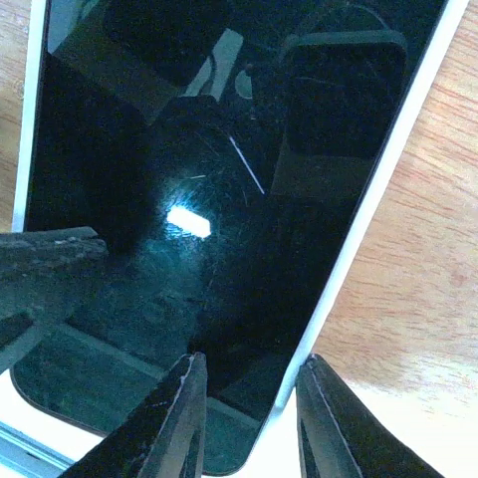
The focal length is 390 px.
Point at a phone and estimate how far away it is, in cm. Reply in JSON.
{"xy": [225, 136], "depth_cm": 8.0}
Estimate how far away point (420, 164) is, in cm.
8.2
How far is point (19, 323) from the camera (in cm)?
6.8
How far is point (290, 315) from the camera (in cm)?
8.8
